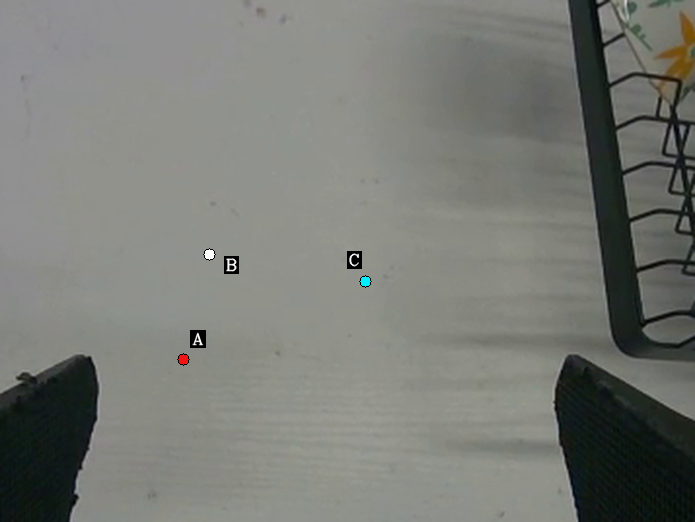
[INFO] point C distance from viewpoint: 16 inches.
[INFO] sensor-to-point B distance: 16 inches.
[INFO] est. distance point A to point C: 4 inches.
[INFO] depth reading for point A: 15 inches.
